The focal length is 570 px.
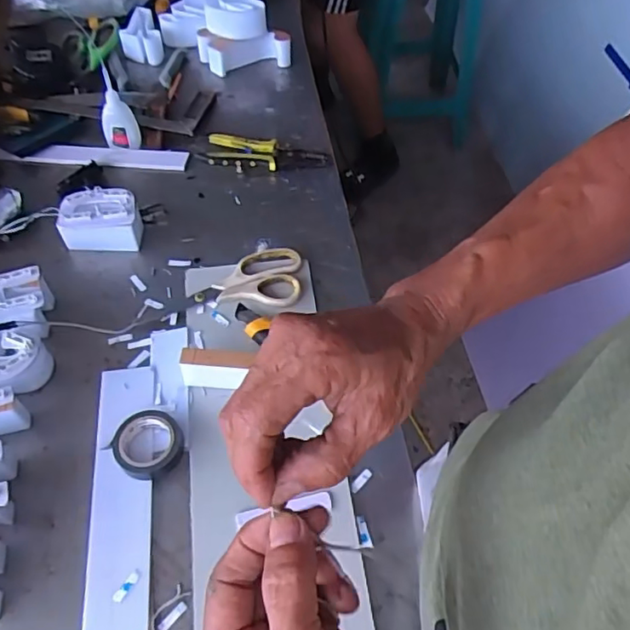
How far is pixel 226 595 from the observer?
267 millimetres

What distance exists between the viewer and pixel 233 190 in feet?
2.38

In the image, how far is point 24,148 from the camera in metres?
0.75

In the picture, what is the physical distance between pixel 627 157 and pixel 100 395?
0.47m

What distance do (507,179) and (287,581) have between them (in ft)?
6.22

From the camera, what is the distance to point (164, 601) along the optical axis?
454mm

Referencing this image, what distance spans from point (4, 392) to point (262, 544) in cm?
35.0

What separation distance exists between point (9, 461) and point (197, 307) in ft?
0.75

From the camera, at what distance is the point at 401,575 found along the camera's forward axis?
474 mm

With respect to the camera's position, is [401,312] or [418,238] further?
[418,238]

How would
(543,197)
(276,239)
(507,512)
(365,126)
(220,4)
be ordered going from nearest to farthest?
(507,512)
(543,197)
(276,239)
(220,4)
(365,126)

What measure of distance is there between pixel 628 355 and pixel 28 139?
29.89 inches

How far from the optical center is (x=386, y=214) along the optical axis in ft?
5.81

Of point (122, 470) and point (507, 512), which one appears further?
point (122, 470)

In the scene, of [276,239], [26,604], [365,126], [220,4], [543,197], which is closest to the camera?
[543,197]

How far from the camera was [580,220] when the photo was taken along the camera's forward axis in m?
0.34

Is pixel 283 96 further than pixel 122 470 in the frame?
Yes

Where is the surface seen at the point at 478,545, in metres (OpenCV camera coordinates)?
(0.084, 0.119, 0.295)

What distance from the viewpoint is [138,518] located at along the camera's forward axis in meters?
0.49

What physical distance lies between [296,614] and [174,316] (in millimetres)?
419

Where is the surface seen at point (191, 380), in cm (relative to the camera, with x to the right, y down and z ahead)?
(-12.1, 6.4, 56.0)

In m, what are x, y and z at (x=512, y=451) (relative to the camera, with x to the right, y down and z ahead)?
(0.103, 0.071, 0.297)

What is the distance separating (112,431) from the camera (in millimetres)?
523
